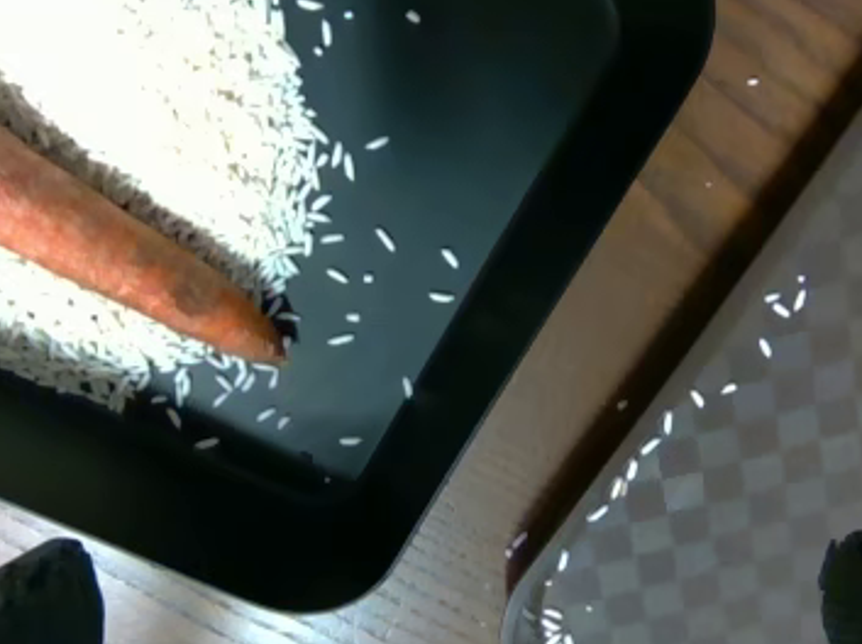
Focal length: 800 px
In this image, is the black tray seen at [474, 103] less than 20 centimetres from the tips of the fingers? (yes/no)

Yes

